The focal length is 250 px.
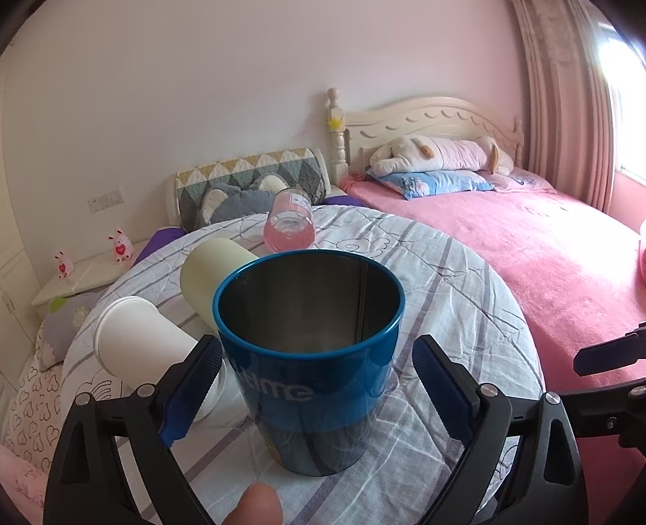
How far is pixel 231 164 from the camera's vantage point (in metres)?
1.056

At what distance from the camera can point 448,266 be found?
0.922 feet

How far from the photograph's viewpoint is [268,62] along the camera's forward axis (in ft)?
3.128

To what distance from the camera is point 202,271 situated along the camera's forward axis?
195mm

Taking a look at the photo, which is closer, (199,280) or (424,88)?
(199,280)

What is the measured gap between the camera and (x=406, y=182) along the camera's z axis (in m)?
1.042

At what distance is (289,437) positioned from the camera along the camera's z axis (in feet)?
0.262

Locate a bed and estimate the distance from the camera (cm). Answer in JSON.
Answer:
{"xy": [528, 243], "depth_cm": 62.0}

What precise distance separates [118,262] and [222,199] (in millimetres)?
669

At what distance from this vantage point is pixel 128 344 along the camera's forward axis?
0.418 feet

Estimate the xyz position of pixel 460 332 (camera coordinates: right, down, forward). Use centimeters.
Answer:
(11.6, 5.9, 18.7)

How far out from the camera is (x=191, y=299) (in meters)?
0.205

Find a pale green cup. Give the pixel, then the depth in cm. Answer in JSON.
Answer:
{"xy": [216, 272], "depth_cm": 19.0}

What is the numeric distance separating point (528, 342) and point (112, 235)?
1.470 m

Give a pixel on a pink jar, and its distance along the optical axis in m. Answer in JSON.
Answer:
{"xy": [289, 222], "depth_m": 0.317}

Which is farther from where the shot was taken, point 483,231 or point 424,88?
point 424,88

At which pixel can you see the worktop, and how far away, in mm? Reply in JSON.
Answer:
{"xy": [466, 284], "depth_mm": 245}

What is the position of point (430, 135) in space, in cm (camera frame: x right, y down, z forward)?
(65.8, -77.1, 131.7)

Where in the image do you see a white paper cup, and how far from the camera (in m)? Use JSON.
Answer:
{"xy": [144, 342], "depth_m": 0.131}

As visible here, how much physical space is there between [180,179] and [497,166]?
1781 mm

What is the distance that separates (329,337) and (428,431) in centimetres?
9.1

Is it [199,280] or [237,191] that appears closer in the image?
[199,280]
